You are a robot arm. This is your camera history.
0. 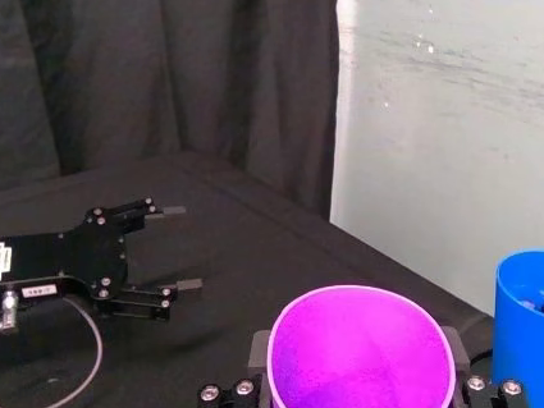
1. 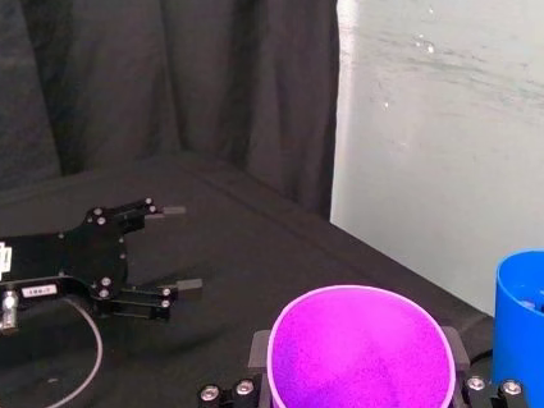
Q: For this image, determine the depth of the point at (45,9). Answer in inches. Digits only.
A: 28.0
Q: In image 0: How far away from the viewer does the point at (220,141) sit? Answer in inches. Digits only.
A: 37.0
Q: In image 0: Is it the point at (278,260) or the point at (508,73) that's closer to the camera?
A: point at (278,260)
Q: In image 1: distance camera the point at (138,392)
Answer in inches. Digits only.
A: 16.8
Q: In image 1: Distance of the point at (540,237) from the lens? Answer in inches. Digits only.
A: 28.8
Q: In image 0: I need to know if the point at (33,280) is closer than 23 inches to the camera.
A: Yes.
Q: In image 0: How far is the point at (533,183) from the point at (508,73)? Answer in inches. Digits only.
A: 6.6
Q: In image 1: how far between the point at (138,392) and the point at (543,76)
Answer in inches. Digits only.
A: 24.7
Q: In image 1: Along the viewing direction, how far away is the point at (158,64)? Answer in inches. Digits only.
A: 32.3
